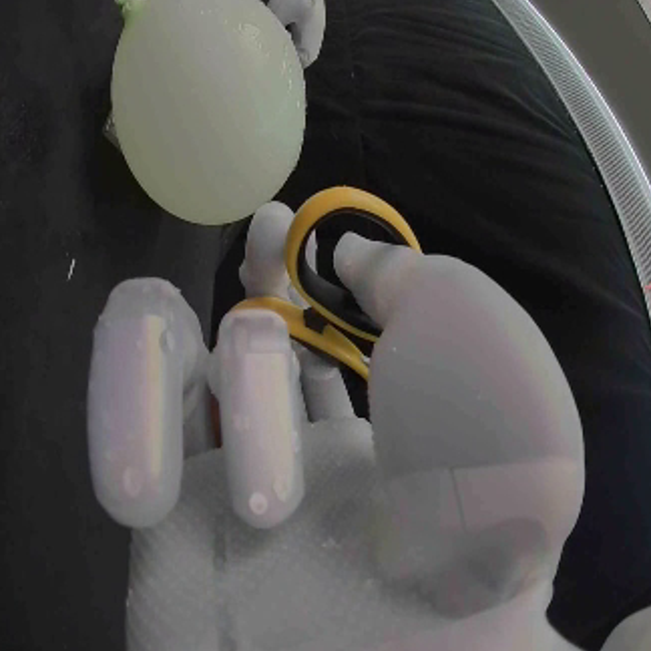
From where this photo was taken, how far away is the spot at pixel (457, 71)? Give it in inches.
About 38.1 in.
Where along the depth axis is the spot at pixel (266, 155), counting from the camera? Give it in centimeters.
About 18.7 cm.
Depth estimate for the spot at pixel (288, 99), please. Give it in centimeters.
About 17.4 cm.
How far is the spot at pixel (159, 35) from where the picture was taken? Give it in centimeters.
About 10.7 cm.
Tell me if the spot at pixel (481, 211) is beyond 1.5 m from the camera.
No.
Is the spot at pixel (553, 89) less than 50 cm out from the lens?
No.
